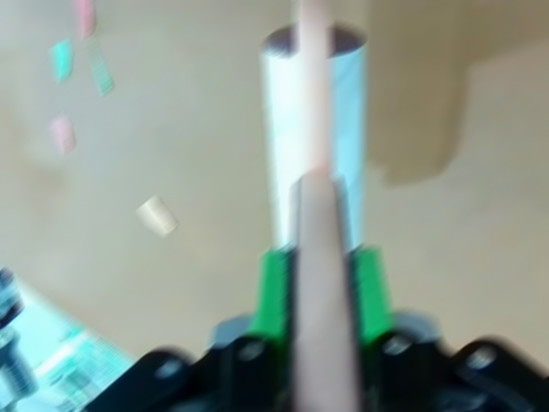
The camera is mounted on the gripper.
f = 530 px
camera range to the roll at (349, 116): 19 centimeters
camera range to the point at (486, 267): 28 centimeters
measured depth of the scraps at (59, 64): 43 centimeters
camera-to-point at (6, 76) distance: 50 centimeters
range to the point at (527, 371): 10 centimeters
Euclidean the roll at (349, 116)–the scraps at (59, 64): 33 centimeters
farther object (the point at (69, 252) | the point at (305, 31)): the point at (69, 252)
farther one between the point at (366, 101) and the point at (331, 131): the point at (366, 101)
